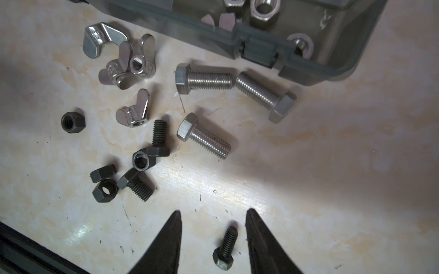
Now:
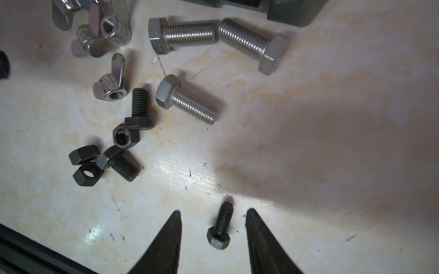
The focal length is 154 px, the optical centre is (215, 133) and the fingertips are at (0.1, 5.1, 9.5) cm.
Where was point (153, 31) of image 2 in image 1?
[179, 77]
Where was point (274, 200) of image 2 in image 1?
[274, 228]
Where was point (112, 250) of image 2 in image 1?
[120, 261]
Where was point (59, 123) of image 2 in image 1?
[79, 140]
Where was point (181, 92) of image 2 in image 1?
[199, 129]
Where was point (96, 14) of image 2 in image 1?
[126, 52]
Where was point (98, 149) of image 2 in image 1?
[116, 168]
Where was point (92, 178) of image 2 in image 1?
[110, 195]
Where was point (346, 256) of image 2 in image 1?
out of view
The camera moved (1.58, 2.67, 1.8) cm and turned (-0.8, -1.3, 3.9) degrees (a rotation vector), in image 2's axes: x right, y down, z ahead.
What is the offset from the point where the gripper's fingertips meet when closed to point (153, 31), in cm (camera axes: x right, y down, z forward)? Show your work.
Match in image 1: (179, 77)
Lens distortion: small
Corrected for the turn = (179, 77) rotated by (0.8, 1.3, -3.9) degrees = (179, 77)
Parallax in y = 77 - 31 = 46 px
Pixels from centre = 77 - 133 = -56 px
Depth = (focal length · move down - pixels from centre · move ahead) / parallax = (154 · 2.67 - (-56) · 1.8) / 46 = (411.18 - (-100.8)) / 46 = 511.98 / 46 = 11.1 cm
Right of the camera ≈ -4.5 cm
Down from the camera ≈ -6.9 cm
From the fingertips = (right, down, depth) - fingertips = (-4.5, -6.9, 11.1) - (0.1, 5.1, 9.5) = (-4.6, -12.0, 1.6) cm
Is that point where the fingertips would close? no
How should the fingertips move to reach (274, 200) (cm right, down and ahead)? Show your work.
Match in image 1: (274, 228)
Lens distortion: small, but non-square pixels can throw off triangulation
Depth by eye ≈ 13.2 cm
Right of the camera ≈ 5.1 cm
Down from the camera ≈ 5.4 cm
From the fingertips = (right, down, depth) - fingertips = (5.1, 5.4, 13.2) - (0.1, 5.1, 9.5) = (5.0, 0.3, 3.7) cm
Is that point where the fingertips would close? no
